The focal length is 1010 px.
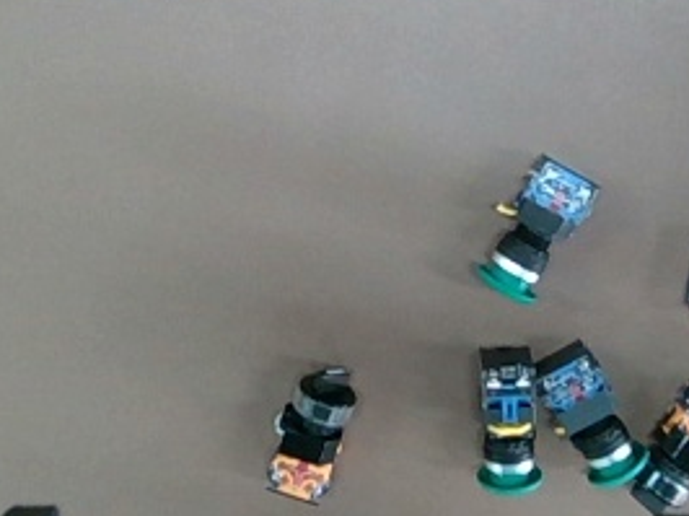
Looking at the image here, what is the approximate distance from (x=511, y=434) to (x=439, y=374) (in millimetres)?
58

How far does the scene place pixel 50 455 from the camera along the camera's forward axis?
0.628m

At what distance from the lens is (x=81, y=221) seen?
1.935 ft

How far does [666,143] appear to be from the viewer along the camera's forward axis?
21.59 inches

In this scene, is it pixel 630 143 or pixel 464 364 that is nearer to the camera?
pixel 630 143

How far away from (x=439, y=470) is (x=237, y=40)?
0.278 m

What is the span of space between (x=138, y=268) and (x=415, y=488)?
21.0 centimetres

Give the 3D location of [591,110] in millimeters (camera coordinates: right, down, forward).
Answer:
(139, -83, 547)

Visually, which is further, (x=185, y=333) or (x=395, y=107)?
(x=185, y=333)

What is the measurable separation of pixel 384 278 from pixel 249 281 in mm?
78

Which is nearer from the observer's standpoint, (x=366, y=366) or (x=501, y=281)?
(x=501, y=281)

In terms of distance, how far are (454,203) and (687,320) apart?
15.2 cm

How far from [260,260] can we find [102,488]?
0.173 meters

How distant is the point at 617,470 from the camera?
568 mm

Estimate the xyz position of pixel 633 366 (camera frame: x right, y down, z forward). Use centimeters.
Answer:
(17.0, 6.4, 58.3)

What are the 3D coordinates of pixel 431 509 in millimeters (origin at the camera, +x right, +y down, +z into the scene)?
(53, 150, 616)

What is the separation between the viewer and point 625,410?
0.590 metres

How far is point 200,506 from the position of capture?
628 millimetres

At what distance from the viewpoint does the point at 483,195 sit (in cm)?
56.5

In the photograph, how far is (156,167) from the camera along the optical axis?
578mm

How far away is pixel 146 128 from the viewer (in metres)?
0.573
